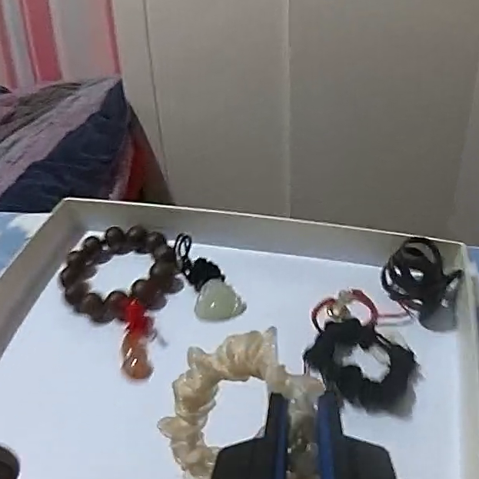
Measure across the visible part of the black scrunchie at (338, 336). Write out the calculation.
Actual size ≈ 6.3 cm
Opposite edges: (317, 336), (405, 393)
Size in pixels = √((405 - 317)² + (393 - 336)²) = 105 px
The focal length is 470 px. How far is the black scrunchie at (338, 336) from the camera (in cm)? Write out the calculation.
Depth = focal length × actual size / size in pixels = 470 × 6.3 / 105 = 28.2 cm
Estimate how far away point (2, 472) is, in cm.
16.5
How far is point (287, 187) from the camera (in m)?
1.135
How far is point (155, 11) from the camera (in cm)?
86.0
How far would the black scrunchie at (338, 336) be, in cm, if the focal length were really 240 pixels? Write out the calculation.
Depth = focal length × actual size / size in pixels = 240 × 6.3 / 105 = 14.4 cm
